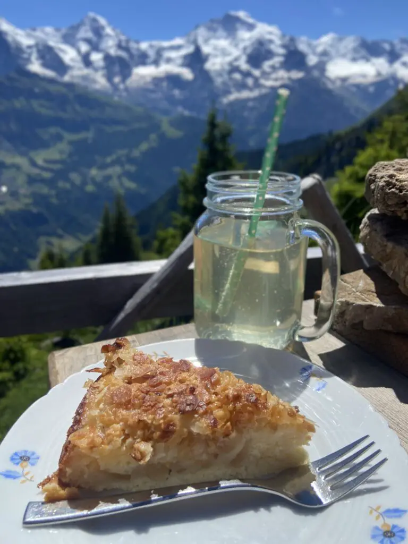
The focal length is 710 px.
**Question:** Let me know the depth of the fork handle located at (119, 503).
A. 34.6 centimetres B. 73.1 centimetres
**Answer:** A

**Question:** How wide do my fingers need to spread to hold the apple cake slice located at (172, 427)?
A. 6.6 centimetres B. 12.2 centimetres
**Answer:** A

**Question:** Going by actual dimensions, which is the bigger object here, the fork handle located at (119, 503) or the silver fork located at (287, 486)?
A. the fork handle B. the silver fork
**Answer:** B

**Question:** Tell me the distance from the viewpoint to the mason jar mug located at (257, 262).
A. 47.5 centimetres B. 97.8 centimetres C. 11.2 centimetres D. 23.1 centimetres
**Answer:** A

